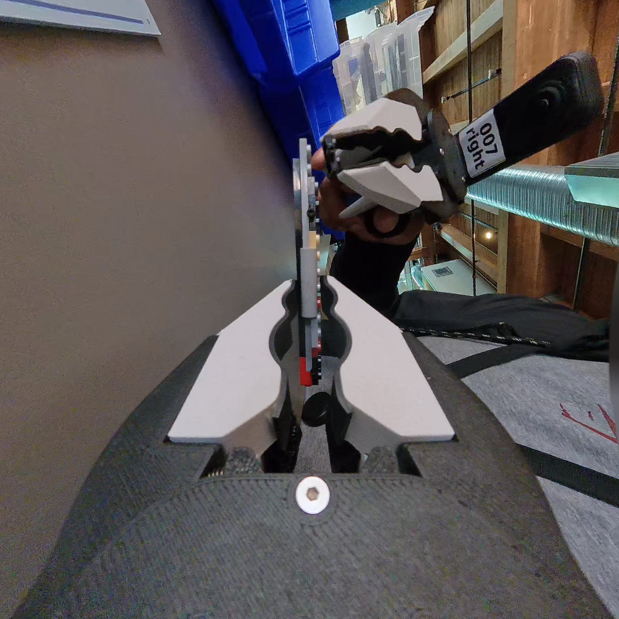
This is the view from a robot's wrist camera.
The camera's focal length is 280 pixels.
(1) Pixel [146, 207] vs pixel [29, 472], which is nearer the lens? Return JSON.
Solution: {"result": "pixel [29, 472]"}
(2) From the camera's point of view, which is nearer: pixel [244, 82] or pixel [137, 161]? Return JSON.
Solution: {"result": "pixel [137, 161]"}
(3) Tell me the distance from the viewpoint to pixel [67, 171]. Give it in centimetres. Return JSON.
Solution: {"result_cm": 8.5}
(4) Depth check: which is nearer the camera, pixel [148, 205] or pixel [197, 206]? Return JSON.
Solution: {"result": "pixel [148, 205]"}
